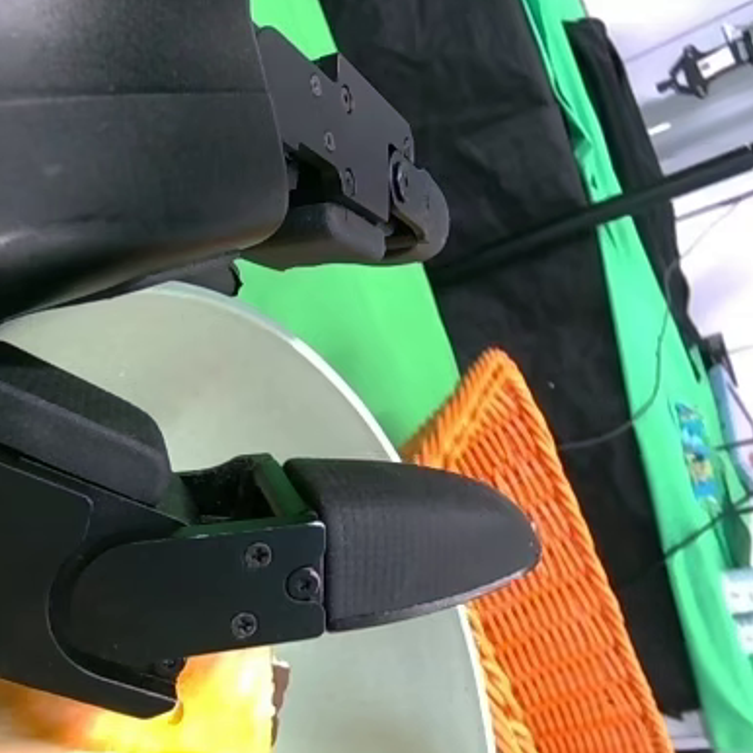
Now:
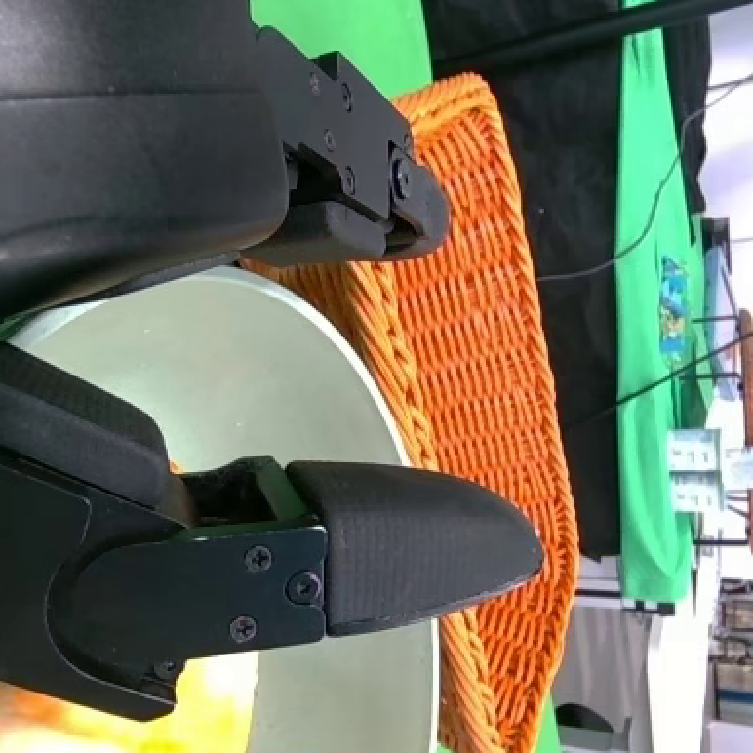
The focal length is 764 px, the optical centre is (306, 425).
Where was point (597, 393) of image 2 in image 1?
[642, 549]
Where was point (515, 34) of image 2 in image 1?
[497, 235]
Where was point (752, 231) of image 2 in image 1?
[746, 340]
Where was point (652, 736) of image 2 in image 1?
out of view
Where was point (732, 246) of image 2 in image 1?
[731, 357]
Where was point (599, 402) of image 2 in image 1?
[646, 559]
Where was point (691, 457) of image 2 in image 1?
[751, 598]
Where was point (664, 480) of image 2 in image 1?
[729, 626]
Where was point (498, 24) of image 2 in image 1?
[478, 228]
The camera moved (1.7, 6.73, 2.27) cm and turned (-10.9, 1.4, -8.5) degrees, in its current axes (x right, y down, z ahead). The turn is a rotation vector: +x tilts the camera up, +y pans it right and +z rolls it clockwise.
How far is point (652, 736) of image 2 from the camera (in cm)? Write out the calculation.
In image 1: out of view, so can't triangulate
Depth by eye ≈ 107.0 cm
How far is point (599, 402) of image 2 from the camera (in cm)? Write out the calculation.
In image 1: (646, 559)
Lens distortion: small
Corrected for the turn = (646, 559) rotated by (10.9, -1.4, 8.5) degrees = (605, 458)
Parallax in y = 458 - 402 = 56 px
Pixels from centre = 458 - 425 = 33 px
Depth = (focal length × move down - pixels from centre × move ahead) / parallax = (764 × 6.73 - 33 × 2.27) / 56 = (5141.72 - 74.91) / 56 = 5066.81 / 56 = 90.5 cm
